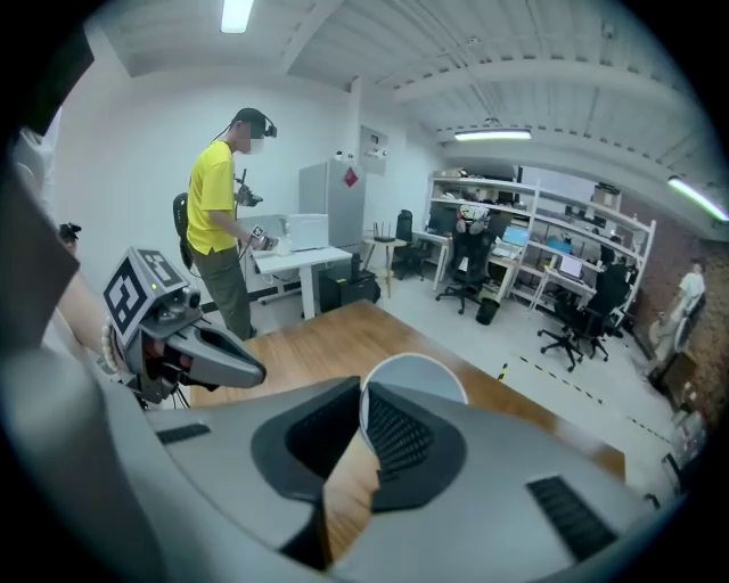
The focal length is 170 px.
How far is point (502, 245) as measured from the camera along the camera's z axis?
1767 mm

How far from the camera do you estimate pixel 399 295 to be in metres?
2.26

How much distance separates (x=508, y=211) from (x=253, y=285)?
371.1 cm

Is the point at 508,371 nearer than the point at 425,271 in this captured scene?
Yes

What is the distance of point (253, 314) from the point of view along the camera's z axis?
1652mm

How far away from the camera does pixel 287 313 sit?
68.49 inches

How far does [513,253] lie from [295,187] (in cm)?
258.8

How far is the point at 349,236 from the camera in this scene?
5.782 ft

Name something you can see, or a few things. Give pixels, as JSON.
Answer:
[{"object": "cup", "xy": [415, 375]}]

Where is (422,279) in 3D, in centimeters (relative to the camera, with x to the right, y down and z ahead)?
(97.4, -14.1, 278.3)

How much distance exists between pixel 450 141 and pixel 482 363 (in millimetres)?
3978

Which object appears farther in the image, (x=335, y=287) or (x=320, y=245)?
(x=335, y=287)

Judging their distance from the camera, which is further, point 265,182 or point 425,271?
point 425,271

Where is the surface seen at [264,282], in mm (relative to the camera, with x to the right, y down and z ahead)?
(-1168, -59, 1863)

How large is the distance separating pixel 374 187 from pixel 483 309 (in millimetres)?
2043

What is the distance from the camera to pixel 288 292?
2.01 m

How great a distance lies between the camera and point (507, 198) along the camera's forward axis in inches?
135.69

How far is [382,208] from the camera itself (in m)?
2.35
